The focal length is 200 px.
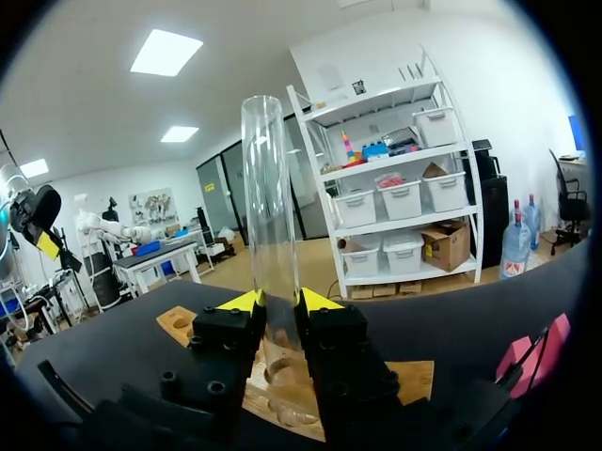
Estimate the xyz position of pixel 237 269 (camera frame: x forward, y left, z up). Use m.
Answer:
(2.913, 0.740, -0.778)

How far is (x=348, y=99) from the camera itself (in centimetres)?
115.2

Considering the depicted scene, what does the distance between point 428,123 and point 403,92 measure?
0.342m

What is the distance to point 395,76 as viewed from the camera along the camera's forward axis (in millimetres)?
1238

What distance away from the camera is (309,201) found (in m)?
3.337

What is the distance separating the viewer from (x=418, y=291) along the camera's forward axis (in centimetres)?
113.4

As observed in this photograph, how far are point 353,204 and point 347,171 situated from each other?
0.735ft

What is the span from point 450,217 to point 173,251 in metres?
2.000

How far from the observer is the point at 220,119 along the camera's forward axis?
340.5 cm

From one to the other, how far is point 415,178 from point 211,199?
170.27 inches

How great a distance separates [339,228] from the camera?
4.685 ft

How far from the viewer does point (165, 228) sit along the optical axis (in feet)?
12.992

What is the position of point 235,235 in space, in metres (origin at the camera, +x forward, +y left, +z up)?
(3.944, 1.021, -0.346)

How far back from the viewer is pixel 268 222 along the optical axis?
0.320 feet

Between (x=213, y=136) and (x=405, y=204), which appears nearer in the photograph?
(x=405, y=204)

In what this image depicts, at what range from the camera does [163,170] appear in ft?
13.658

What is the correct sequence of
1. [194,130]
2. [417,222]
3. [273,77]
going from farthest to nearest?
1. [194,130]
2. [273,77]
3. [417,222]

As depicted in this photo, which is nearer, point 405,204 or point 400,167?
point 405,204

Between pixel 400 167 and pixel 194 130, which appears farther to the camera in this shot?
pixel 194 130

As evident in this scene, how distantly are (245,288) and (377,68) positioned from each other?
2702mm

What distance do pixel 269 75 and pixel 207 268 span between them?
3325mm

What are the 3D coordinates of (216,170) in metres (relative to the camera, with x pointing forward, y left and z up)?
(4.297, 1.589, 1.100)

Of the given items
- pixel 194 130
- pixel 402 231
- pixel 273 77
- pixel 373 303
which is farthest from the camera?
pixel 194 130
